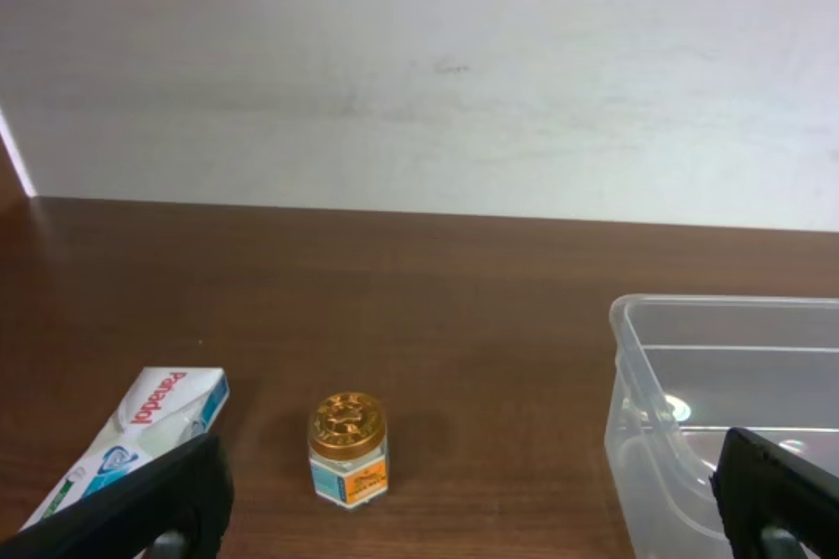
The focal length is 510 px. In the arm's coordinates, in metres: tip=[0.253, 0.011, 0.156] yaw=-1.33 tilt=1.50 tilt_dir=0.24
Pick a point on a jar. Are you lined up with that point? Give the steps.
Jar: at (350, 449)
Going straight down, the gripper lands: below the picture
Error right in the picture: about -0.058 m
Error up in the picture: about 0.110 m
Picture right, in the arm's axes = (cos(yaw), sin(yaw)) = (cos(-1.33), sin(-1.33)) = (0.238, -0.971)
Picture up, in the arm's axes = (-sin(yaw), cos(yaw)) = (0.971, 0.238)
Move = error right * picture right + error up * picture up = -0.058 * (0.238, -0.971) + 0.110 * (0.971, 0.238) = (0.093, 0.082) m
Target = tip + move = (0.253, 0.011) + (0.093, 0.082) = (0.346, 0.093) m
Length of the move = sqrt(0.093^2 + 0.082^2) = 0.124 m
Lined up (within 0.02 m)? 0.124 >= 0.02, so no
